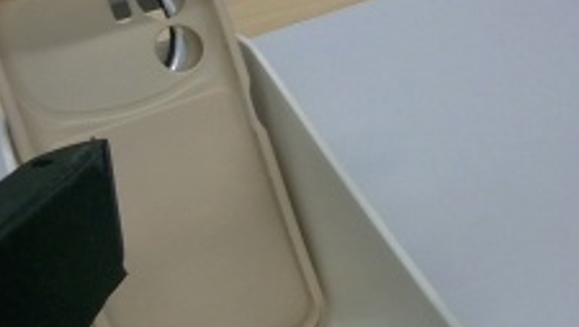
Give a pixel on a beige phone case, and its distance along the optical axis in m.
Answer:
(158, 196), 0.228 m

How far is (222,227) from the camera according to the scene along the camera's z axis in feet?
0.772

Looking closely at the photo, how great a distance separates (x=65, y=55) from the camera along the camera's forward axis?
20.7cm

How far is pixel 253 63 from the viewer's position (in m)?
0.230

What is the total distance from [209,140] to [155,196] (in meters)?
0.030

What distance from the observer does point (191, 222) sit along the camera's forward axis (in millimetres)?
232

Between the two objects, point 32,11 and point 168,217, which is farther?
point 168,217

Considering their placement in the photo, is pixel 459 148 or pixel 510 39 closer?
pixel 459 148

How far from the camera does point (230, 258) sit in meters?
0.236

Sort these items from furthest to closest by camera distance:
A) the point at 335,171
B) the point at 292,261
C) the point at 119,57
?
the point at 292,261, the point at 119,57, the point at 335,171

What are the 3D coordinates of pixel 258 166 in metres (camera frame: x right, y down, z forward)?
(-0.012, 0.001, 0.237)

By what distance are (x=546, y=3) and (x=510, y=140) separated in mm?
161

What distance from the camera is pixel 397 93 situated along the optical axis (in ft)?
1.143

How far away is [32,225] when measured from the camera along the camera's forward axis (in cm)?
7.4

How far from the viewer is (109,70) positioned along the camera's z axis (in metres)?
0.214

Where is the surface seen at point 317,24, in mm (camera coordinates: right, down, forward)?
(21, -101, 400)

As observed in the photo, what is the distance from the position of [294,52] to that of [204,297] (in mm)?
198

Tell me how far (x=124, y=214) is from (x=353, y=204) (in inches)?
3.79
